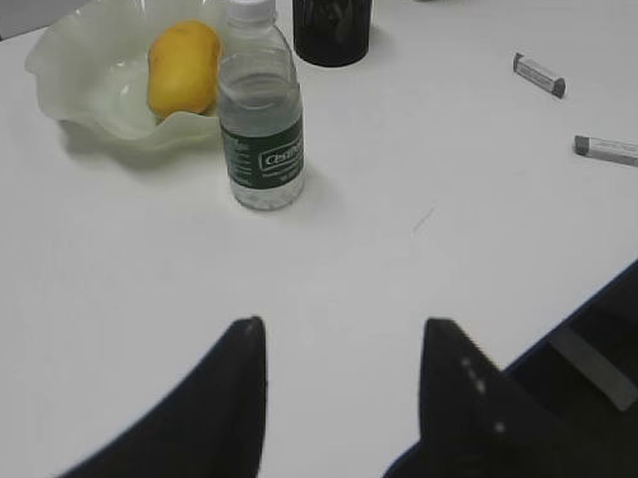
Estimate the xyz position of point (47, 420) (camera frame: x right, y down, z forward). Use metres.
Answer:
(-0.157, 0.104, 0.375)

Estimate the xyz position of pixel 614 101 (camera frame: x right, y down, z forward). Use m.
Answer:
(0.275, -0.128, 0.575)

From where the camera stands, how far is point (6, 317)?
421 mm

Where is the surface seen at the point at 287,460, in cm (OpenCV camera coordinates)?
(-1.7, 12.3, 36.0)

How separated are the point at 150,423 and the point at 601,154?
1.692 feet

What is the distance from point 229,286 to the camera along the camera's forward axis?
437mm

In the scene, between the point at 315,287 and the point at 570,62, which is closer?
the point at 315,287

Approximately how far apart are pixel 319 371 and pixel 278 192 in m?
0.143

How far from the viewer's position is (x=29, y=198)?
1.610ft

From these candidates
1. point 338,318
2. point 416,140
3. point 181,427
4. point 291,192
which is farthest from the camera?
point 416,140

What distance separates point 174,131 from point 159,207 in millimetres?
64

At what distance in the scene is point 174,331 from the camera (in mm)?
414

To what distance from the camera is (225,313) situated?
1.387 feet

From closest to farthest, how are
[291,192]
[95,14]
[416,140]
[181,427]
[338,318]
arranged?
1. [181,427]
2. [338,318]
3. [291,192]
4. [416,140]
5. [95,14]

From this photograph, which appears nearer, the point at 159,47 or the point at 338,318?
the point at 338,318

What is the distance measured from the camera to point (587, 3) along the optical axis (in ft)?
2.276

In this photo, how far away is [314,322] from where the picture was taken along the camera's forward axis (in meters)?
0.419

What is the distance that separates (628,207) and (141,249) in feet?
1.222

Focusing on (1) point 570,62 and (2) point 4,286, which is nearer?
(2) point 4,286

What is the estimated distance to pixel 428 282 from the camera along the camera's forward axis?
44.0 cm

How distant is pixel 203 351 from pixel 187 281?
0.057 m

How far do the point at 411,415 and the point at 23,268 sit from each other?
283mm

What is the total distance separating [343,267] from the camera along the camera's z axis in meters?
0.449
